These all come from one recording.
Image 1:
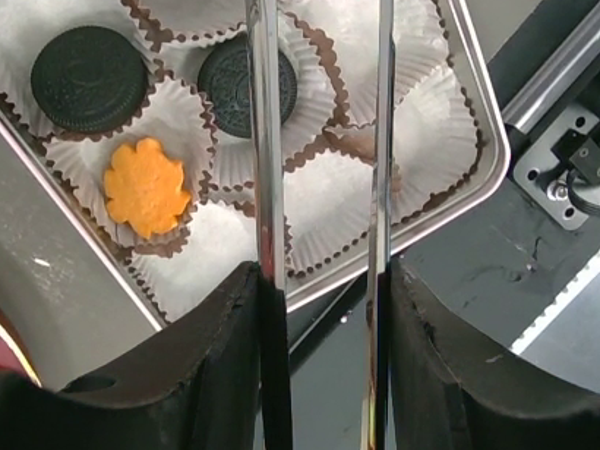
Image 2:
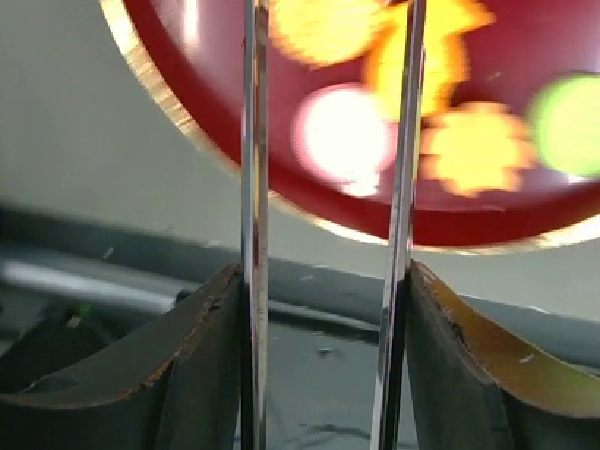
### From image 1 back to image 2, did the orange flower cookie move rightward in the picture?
yes

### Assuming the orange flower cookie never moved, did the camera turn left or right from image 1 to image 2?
left

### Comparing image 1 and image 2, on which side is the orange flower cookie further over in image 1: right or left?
left

